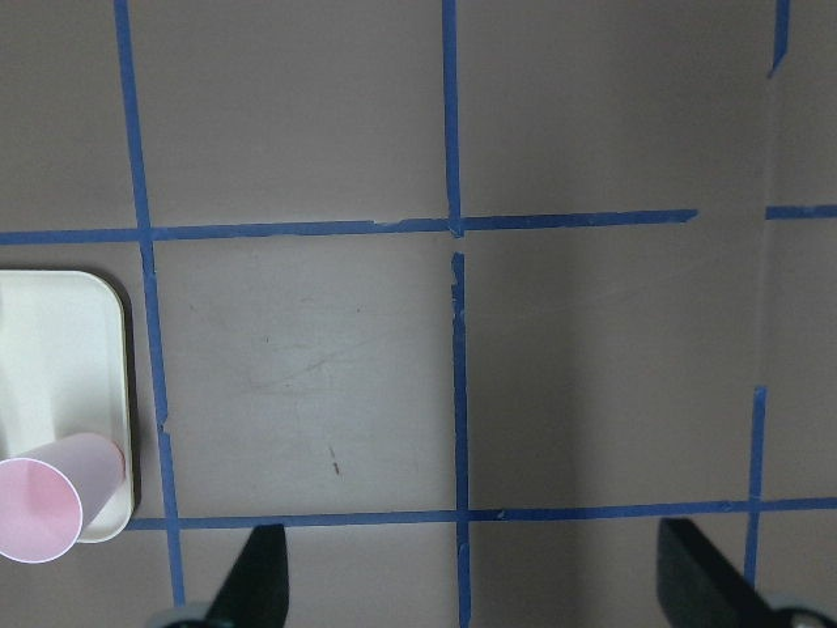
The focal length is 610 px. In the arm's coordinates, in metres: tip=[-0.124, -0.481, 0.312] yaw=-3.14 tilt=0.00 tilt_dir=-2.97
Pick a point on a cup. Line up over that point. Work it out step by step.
Cup: at (39, 487)
Spot straight below the gripper: (439, 342)
Gap right in the image ≈ -0.310 m
Gap up in the image ≈ -0.101 m
Image right, in the arm's axes = (cos(yaw), sin(yaw)) = (cos(-3.14), sin(-3.14)) = (-1.000, -0.002)
Image up, in the arm's axes = (-sin(yaw), cos(yaw)) = (0.002, -1.000)
Move = gap right * image right + gap up * image up = -0.310 * (-1.000, -0.002) + (-0.101) * (0.002, -1.000) = (0.310, 0.102) m
New position = tip + move = (-0.124, -0.481) + (0.310, 0.102) = (0.186, -0.379) m
Length of the move = sqrt(0.310^2 + 0.102^2) = 0.326 m
Already lined up (within 0.02 m)? 0.326 >= 0.02, so no
